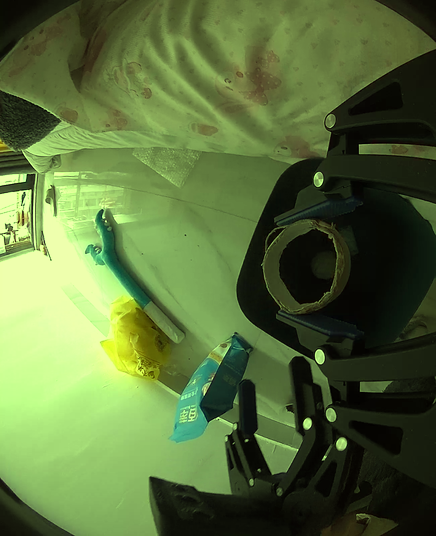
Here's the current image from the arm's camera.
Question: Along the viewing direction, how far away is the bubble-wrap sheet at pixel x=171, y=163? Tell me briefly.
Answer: Somewhere near 56.9 centimeters.

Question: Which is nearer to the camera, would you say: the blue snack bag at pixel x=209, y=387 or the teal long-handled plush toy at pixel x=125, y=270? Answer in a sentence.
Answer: The nearer one is the blue snack bag.

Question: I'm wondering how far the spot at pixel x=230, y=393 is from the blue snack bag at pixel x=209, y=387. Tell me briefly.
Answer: 5.7 centimeters

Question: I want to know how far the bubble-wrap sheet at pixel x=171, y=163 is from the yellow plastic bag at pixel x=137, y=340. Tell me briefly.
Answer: About 61.4 centimeters, straight-line.

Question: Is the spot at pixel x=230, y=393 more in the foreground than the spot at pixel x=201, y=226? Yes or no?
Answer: Yes.

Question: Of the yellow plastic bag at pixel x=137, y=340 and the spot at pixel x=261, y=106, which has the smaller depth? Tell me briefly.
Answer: Going with the spot at pixel x=261, y=106.

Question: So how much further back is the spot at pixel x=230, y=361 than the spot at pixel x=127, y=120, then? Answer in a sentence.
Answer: I'd say 36.0 centimeters.

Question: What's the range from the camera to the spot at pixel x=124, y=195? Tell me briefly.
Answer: Looks like 69.3 centimeters.

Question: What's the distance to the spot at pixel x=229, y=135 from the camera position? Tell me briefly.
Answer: About 19.2 centimeters.

